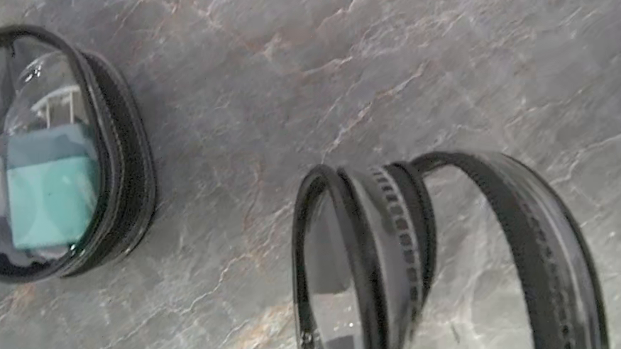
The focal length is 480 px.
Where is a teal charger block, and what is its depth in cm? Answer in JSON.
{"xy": [50, 157], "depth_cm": 20.0}
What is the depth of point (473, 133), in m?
0.211
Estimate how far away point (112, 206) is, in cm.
19.7
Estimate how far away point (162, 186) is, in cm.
22.9
